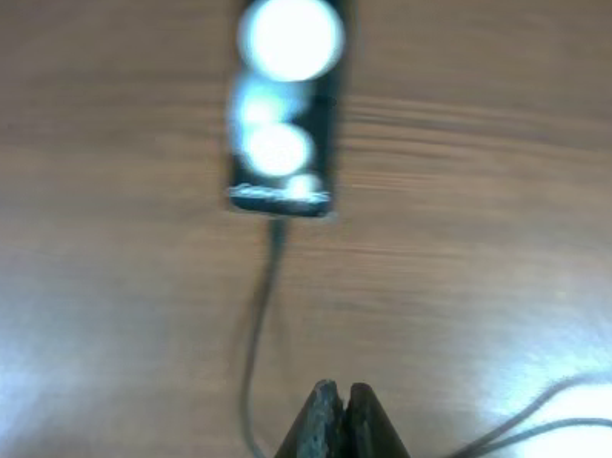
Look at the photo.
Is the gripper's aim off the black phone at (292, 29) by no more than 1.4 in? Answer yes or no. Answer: no
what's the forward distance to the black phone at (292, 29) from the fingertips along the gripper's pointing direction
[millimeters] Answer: 289
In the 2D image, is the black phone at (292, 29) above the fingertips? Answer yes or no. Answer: yes
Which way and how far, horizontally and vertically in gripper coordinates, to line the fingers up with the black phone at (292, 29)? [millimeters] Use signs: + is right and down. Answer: (-39, -50)
